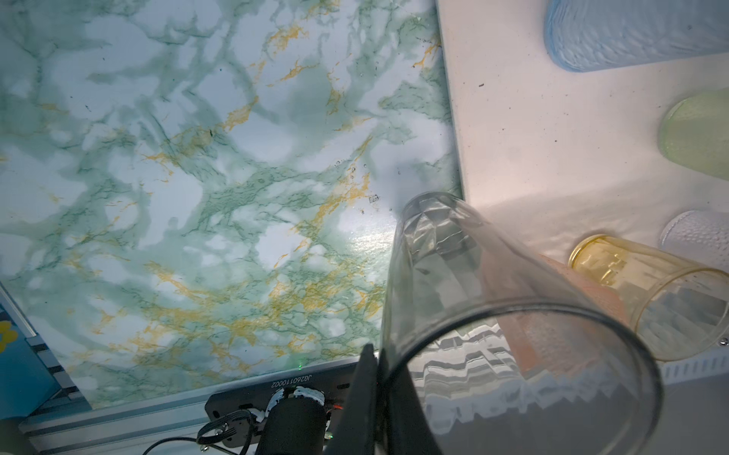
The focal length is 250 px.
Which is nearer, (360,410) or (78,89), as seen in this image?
(360,410)

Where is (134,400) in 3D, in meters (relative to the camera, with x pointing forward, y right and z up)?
(0.282, -0.267, -0.193)

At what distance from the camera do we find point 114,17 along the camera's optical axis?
0.181 m

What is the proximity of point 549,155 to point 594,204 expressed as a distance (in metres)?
0.068

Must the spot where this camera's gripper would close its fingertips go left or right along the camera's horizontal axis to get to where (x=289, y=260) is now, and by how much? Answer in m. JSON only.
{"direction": "left", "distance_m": 0.082}

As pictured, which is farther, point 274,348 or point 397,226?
point 274,348

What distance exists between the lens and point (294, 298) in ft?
0.833

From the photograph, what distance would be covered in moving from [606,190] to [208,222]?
36.2 cm

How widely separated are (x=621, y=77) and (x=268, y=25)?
0.282 metres

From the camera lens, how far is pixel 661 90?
212 mm

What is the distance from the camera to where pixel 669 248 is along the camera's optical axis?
0.810 feet

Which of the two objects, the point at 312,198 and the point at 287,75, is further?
the point at 312,198

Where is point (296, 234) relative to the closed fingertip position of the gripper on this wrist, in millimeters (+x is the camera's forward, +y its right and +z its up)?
(139, -73, 33)

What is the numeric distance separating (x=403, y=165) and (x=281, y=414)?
274mm

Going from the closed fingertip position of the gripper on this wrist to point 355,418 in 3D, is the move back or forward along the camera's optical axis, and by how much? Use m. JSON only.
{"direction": "back", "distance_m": 0.033}

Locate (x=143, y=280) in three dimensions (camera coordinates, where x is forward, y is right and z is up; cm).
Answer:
(24.0, -22.0, -5.9)

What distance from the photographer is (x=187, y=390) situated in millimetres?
281

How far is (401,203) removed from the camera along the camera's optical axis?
9.11 inches

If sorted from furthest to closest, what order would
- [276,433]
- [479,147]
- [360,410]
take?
1. [276,433]
2. [479,147]
3. [360,410]

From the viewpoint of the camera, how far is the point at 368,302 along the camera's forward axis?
260mm

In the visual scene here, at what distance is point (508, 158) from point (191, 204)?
0.915 feet

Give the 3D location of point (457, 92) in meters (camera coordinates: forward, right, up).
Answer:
(0.205, 0.065, 0.091)

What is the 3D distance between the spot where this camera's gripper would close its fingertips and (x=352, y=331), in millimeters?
188

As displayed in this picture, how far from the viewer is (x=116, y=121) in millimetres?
200

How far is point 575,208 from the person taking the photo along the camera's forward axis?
0.240 meters

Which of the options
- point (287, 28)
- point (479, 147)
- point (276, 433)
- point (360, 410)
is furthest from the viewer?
point (276, 433)

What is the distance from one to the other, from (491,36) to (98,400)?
20.13 inches
